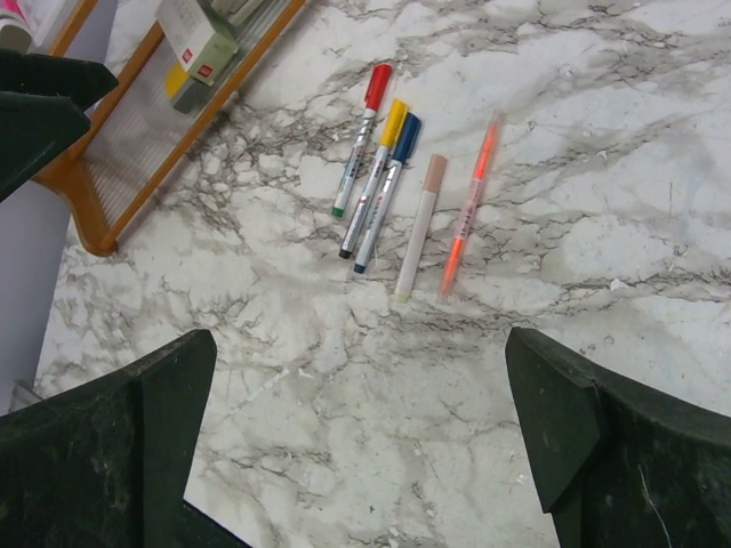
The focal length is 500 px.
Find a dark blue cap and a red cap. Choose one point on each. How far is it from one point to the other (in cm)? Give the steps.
Dark blue cap: at (411, 122), depth ≈ 41.5 cm
Red cap: at (382, 71), depth ≈ 43.8 cm
Offset across the image ≈ 5.9 cm
Depth offset = 43.8 − 41.5 = 2.3 cm
Total distance = √(offset across the image² + depth offset²) = √(5.9² + 2.3²) = 6.3 cm
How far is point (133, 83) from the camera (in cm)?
64.8
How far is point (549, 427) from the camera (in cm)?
11.4
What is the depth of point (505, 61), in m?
0.387
